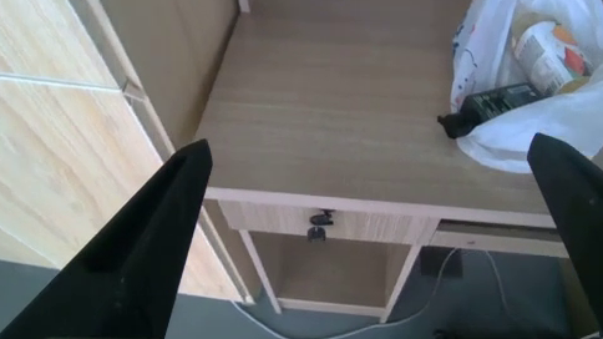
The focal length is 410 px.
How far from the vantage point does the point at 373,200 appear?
1.488ft

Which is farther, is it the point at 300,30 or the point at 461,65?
the point at 300,30

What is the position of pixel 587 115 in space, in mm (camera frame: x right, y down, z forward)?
(303, -58, 424)

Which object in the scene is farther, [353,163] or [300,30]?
[300,30]

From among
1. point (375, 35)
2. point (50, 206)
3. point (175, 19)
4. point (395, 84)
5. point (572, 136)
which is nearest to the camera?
point (572, 136)

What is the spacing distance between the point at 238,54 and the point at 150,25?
178 mm

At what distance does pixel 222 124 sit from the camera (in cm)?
52.3

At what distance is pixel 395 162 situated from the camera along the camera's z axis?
480 mm

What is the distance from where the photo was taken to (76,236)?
80.3cm

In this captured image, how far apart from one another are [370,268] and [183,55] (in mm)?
685

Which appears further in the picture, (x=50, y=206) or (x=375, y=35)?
(x=50, y=206)

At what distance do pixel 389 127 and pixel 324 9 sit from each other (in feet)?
0.823

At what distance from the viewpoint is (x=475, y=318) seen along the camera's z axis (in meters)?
1.019

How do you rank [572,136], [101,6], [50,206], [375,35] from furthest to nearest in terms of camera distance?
[50,206] → [375,35] → [572,136] → [101,6]

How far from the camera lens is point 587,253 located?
0.097 meters

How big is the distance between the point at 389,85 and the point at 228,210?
267mm

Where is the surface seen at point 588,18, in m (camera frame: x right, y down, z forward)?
(0.379, -0.201, 0.527)

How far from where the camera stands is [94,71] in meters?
0.397

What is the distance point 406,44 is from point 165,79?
1.109ft

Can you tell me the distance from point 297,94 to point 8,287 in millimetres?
1054

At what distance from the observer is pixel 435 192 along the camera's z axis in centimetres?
45.5

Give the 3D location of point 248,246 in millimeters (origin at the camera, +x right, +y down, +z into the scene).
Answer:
(-87, 125, 685)

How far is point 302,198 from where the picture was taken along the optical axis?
1.522ft
